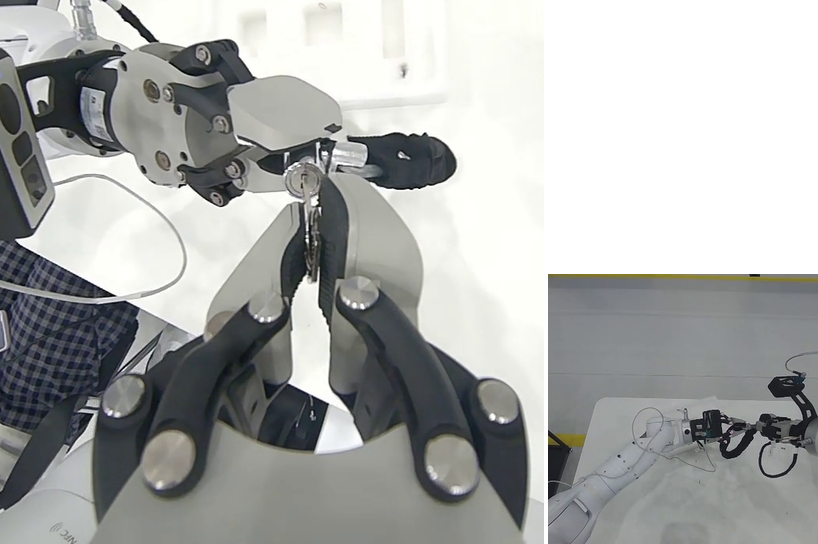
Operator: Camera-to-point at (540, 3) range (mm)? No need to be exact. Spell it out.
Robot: three hundred thirty-two millimetres
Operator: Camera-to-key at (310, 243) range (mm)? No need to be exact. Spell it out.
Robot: one hundred twenty millimetres
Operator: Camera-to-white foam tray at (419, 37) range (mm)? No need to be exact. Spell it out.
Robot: three hundred sixty-eight millimetres
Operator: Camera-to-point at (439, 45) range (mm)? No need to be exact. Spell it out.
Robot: three hundred sixty millimetres
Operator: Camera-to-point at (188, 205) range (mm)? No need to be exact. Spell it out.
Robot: five hundred fifty-four millimetres
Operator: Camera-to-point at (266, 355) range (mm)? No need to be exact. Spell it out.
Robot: eighty-eight millimetres
